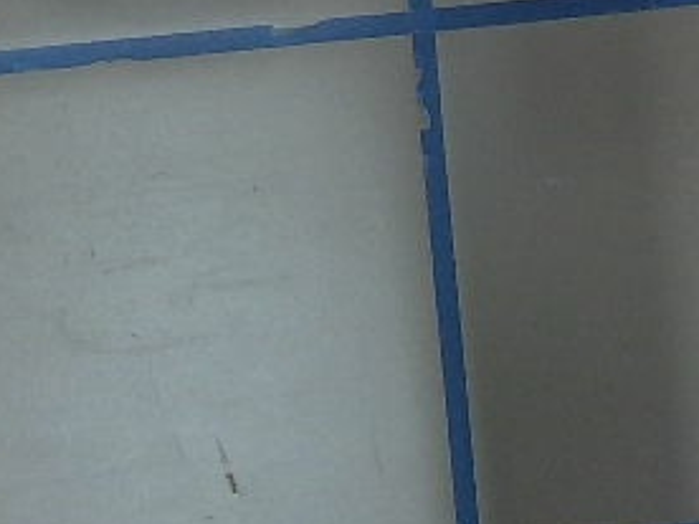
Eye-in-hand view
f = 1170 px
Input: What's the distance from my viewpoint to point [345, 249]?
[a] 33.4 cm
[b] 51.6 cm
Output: [b] 51.6 cm
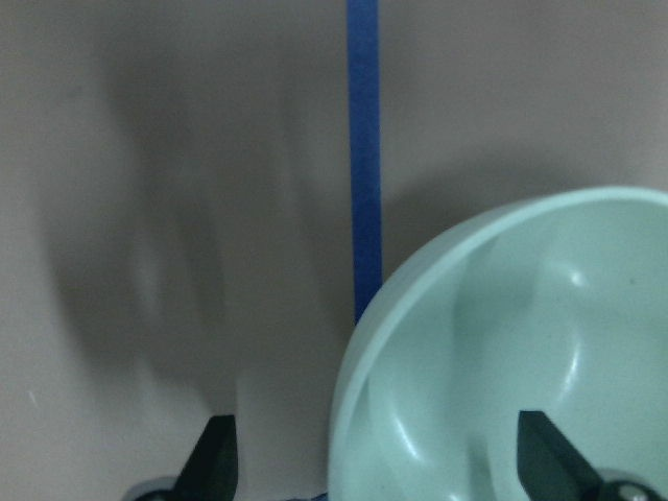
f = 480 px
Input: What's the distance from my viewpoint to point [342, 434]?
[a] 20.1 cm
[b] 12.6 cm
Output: [b] 12.6 cm
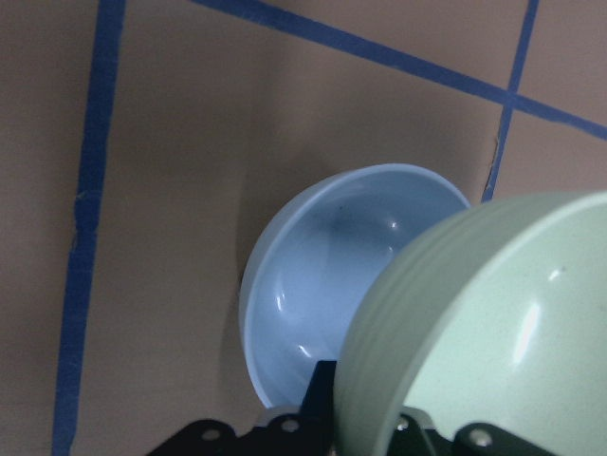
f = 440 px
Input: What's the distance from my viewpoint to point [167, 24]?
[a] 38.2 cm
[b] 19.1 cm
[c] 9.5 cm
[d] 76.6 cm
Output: [b] 19.1 cm
